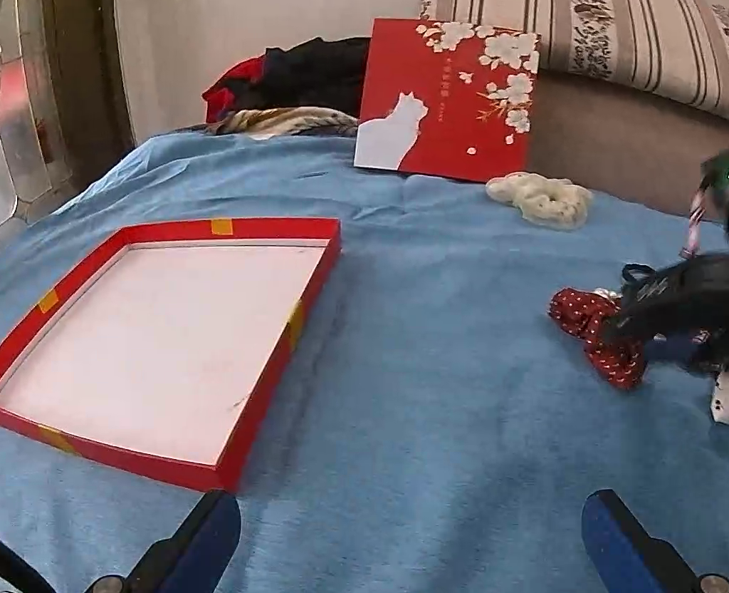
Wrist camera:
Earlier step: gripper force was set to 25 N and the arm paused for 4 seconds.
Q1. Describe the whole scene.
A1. A shallow red-rimmed box with a white inside sits on a blue cloth, with a red lid showing a white cat and blossoms propped up behind it. A cream scrunchie and a red dotted fabric item lie to the right, next to a dark gripper-like object. Dark and red fabric and a striped cushion are in the background.

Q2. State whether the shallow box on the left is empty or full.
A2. The shallow box is empty.

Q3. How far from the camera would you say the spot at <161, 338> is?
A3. As far as I can tell, the spot at <161, 338> is 31.6 cm from the camera.

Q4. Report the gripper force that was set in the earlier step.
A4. 25 N

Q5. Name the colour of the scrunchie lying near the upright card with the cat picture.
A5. The scrunchie is cream.

